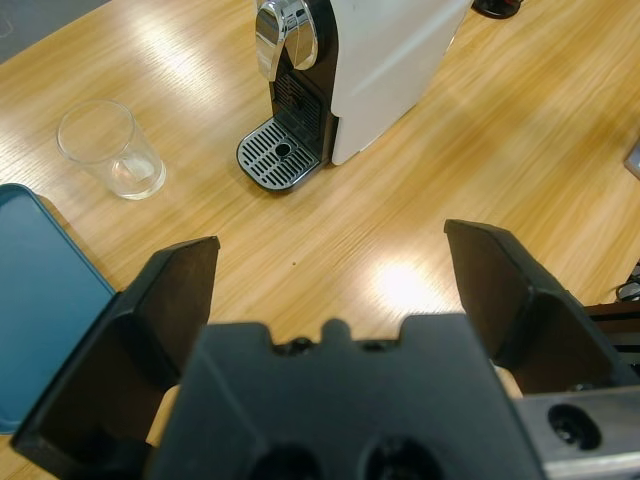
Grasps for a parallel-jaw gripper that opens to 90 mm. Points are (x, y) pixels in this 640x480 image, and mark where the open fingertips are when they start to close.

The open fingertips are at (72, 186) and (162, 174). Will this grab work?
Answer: No

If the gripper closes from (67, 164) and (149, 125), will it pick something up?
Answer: Yes

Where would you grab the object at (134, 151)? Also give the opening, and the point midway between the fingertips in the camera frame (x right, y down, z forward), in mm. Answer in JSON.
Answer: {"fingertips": [[73, 174], [147, 122]], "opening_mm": 90, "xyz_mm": [-223, -115, 305]}

